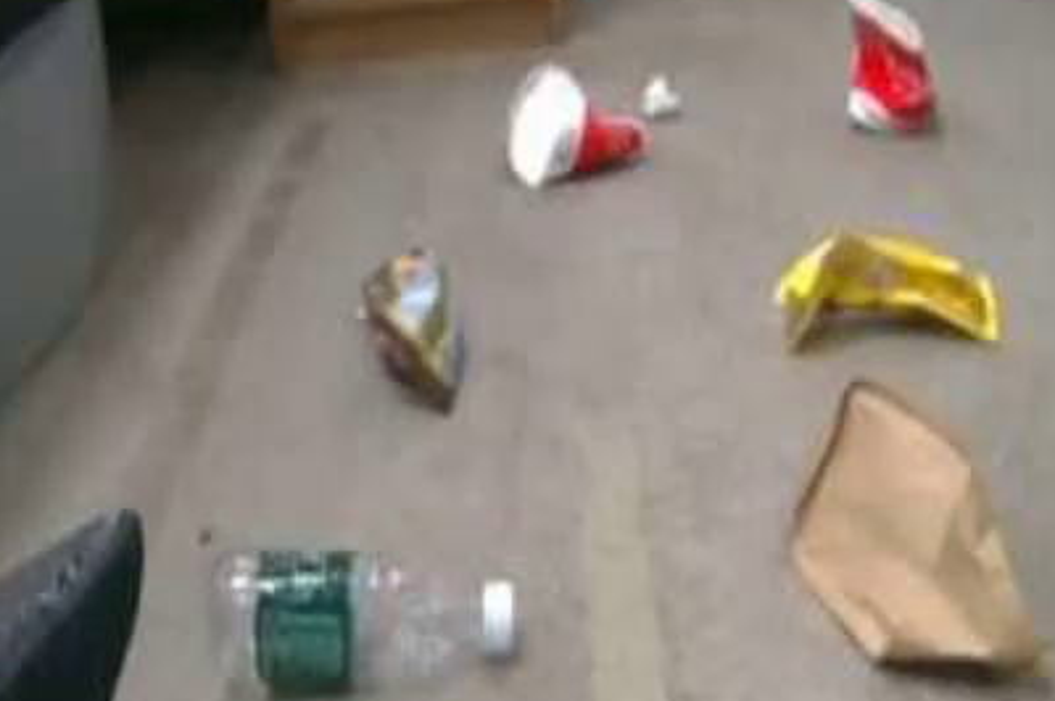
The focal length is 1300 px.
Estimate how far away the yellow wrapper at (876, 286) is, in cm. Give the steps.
Actual size ≈ 16.7 cm
Opposite edges: (776, 289), (989, 284)
Apparent size = √((989 - 776)² + (289 - 284)²) = 213 px
Distance from the camera = focal length × actual size / apparent size = 1300 × 16.7 / 213 = 101.9 cm
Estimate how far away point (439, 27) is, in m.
1.68
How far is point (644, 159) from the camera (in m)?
1.32
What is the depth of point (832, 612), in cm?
73.2
